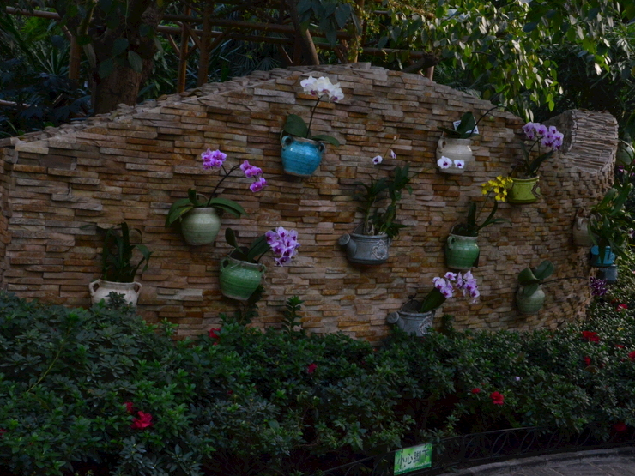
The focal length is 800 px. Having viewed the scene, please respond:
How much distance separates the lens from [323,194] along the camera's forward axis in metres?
5.99

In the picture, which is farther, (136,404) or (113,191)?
(113,191)

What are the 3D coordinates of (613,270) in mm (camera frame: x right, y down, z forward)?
(3201, 352, 8423)

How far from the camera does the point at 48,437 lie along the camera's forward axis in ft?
11.5

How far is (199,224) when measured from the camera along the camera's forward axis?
211 inches

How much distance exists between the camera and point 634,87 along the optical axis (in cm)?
975

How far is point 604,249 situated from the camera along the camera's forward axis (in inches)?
302

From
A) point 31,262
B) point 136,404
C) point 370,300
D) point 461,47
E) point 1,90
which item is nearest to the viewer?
point 136,404

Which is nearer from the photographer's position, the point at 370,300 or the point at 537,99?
the point at 370,300

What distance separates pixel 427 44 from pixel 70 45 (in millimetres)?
4724

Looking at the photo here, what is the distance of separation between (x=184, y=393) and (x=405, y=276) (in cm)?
259

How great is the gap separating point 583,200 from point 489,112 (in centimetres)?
162

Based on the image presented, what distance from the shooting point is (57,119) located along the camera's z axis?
8316 mm

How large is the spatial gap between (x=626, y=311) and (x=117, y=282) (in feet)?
16.9

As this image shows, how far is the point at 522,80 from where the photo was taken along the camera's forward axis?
26.6 feet

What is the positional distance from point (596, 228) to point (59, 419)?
541cm

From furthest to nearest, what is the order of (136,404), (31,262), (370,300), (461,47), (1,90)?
(1,90)
(461,47)
(370,300)
(31,262)
(136,404)

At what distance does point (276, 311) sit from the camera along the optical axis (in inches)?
232

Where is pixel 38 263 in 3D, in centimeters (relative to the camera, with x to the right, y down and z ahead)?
(-174, 16, 507)

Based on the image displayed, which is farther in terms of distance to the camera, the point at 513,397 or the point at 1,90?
the point at 1,90

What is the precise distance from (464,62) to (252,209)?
4.04m

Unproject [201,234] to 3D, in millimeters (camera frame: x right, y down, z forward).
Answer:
(-775, -23, 5380)

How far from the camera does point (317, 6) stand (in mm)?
5810
